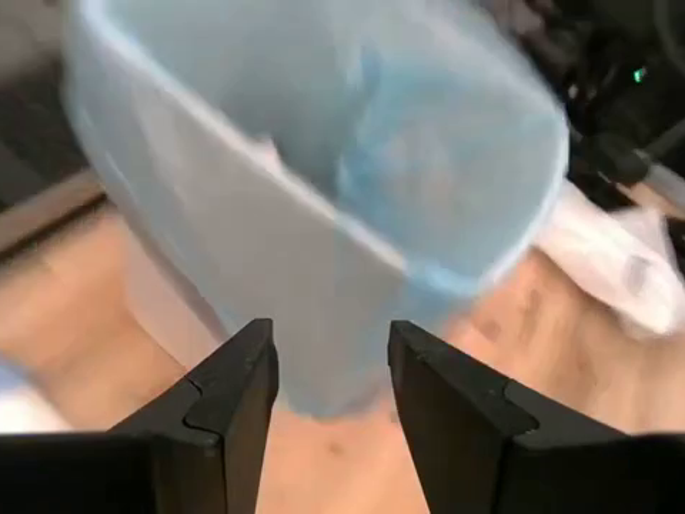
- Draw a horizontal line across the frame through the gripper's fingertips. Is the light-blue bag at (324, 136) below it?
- No.
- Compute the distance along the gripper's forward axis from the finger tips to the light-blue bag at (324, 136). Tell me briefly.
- 9.7 in.
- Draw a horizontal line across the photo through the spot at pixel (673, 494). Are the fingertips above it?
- Yes.
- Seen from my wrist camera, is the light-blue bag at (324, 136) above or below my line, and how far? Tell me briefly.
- Target offset 1.1 in up.
